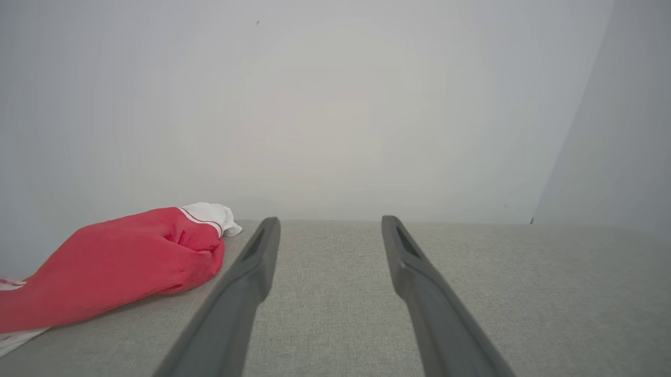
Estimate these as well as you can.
Q: The garment located at (x=120, y=262) nearer to the lens than the spot at (x=477, y=225)? Reply YES or NO.
A: YES
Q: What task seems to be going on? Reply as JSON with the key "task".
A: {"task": "handling a garment, possibly to fold or move it"}
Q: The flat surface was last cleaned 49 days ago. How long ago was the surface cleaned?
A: 49 days ago
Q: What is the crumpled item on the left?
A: It looks like a red garment or cloth with white trim.
Q: Range to the spot at (x=367, y=314)? Measure in millimetres. Number only.
A: 262
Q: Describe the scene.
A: A crumpled red and white cloth item lies on the left of a flat grey surface. Two grey gripper fingers reach in from the bottom, with nothing between them. Plain pale walls fill the background.
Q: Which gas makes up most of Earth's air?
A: Nitrogen makes up most of Earth's air.
